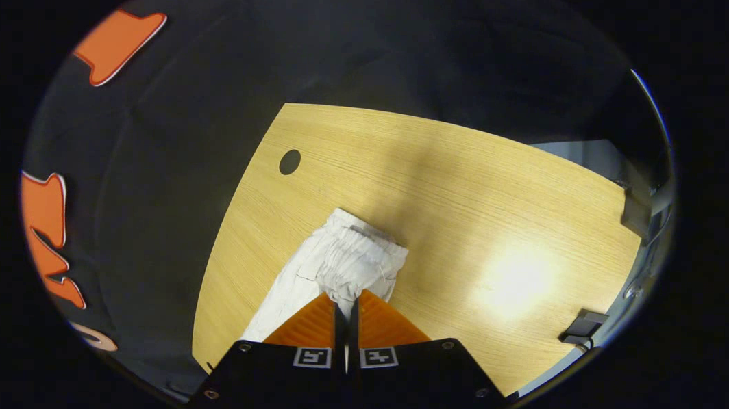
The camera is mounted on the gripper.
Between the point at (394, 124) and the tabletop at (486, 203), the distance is 7 inches.
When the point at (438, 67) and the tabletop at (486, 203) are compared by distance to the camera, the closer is the tabletop at (486, 203).
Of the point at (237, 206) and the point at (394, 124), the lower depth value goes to the point at (394, 124).
